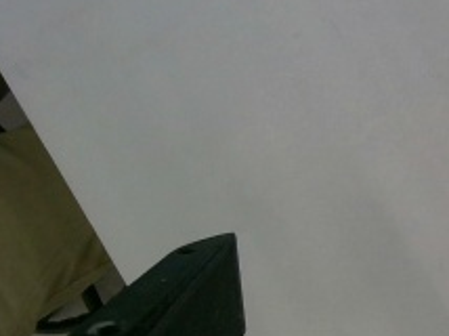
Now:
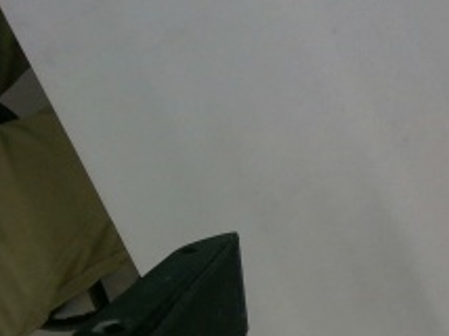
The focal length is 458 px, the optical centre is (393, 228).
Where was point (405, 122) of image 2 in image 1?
[369, 120]
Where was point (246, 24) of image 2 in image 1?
[212, 31]
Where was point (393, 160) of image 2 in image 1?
[358, 157]
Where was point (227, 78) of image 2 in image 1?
[196, 85]
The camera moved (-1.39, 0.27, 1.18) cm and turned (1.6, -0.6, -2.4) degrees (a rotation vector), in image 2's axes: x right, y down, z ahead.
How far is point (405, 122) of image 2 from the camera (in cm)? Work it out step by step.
Same point in image 1: (369, 120)
Lens distortion: small
Corrected for the turn = (369, 120) rotated by (-1.6, 0.6, 2.4) degrees = (378, 133)
Disparity in x = 378 - 405 = -27 px
Pixels from centre = 378 - 393 = -15 px
Depth = (focal length × move right - pixels from centre × move ahead) / disparity = (458 × (-1.39) - (-15) × 1.18) / (-27) = (-636.62 - (-17.7)) / (-27) = -618.92 / (-27) = 22.9 cm
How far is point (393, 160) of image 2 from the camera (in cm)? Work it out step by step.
Same point in image 1: (358, 157)
Lens distortion: small
Corrected for the turn = (358, 157) rotated by (-1.6, 0.6, 2.4) degrees = (366, 169)
Disparity in x = 366 - 393 = -27 px
Pixels from centre = 366 - 393 = -27 px
Depth = (focal length × move right - pixels from centre × move ahead) / disparity = (458 × (-1.39) - (-27) × 1.18) / (-27) = (-636.62 - (-31.86)) / (-27) = -604.76 / (-27) = 22.4 cm
